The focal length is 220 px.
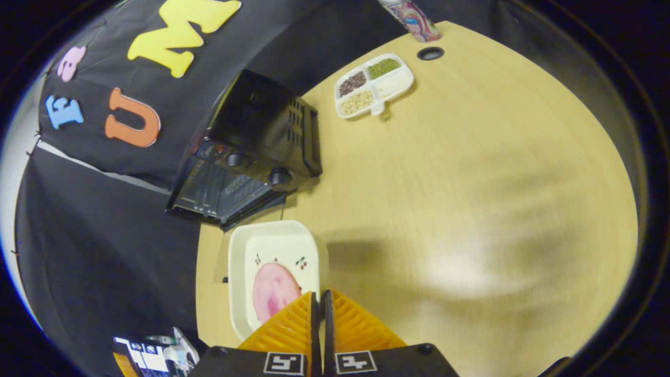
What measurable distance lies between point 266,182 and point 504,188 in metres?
0.321

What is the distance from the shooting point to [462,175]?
0.682 ft

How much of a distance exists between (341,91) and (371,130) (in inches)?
5.79

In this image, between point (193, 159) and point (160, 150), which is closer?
point (193, 159)

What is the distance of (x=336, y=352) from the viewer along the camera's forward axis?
0.222 feet

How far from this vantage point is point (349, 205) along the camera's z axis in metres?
0.301

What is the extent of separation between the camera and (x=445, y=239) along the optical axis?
196 mm

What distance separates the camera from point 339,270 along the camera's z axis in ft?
0.889

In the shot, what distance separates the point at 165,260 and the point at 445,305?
4.592 ft

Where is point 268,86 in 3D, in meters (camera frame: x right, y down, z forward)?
(-0.122, -0.228, 0.366)

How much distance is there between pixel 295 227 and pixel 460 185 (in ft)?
0.574

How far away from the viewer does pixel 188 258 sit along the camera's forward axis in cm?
101.8

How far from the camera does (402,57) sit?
0.329 metres

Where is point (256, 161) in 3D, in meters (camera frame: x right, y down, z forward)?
(-0.106, -0.044, 0.283)

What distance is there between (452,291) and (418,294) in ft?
0.126

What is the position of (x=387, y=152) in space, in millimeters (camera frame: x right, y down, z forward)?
(72, -57, 288)

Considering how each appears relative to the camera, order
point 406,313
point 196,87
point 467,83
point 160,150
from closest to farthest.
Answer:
point 406,313
point 467,83
point 196,87
point 160,150

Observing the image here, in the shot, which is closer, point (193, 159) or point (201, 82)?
point (193, 159)

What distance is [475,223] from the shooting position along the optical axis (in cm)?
18.2

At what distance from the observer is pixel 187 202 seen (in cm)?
44.9

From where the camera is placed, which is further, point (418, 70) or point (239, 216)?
point (239, 216)

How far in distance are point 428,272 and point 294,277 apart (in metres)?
0.135

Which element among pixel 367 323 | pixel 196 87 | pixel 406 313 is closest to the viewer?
pixel 367 323
